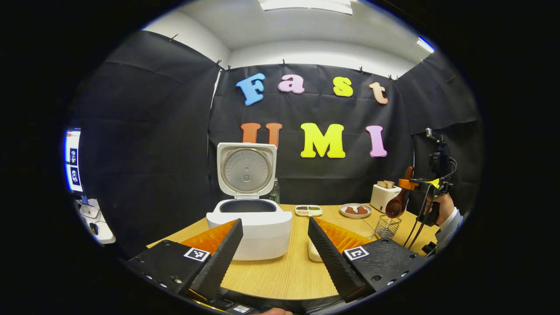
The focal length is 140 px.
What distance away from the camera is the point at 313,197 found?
1.01m

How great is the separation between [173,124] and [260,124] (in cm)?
69.7

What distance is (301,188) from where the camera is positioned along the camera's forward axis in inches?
40.45

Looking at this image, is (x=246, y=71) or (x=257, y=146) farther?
(x=246, y=71)

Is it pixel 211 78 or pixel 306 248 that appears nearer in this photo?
pixel 306 248

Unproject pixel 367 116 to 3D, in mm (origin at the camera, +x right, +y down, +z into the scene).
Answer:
(778, -444, 1004)

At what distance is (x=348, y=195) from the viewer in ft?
3.25

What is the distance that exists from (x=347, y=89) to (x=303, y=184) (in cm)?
107.9

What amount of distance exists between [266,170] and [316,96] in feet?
3.12

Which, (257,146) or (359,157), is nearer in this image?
(257,146)

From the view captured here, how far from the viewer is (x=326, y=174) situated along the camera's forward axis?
1018 millimetres

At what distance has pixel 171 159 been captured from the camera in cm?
73.4

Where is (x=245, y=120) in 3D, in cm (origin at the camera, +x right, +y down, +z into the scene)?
(-29.7, -38.7, 112.8)

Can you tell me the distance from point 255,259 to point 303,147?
91.5cm

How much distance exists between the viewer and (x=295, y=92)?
1.11 m

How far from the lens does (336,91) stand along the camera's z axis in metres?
1.07

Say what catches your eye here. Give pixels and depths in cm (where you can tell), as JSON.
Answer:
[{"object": "wire chopstick holder", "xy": [387, 226]}, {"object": "table", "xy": [284, 275]}, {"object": "rice cooker", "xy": [249, 227], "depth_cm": 27.4}]

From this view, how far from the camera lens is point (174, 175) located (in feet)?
2.46
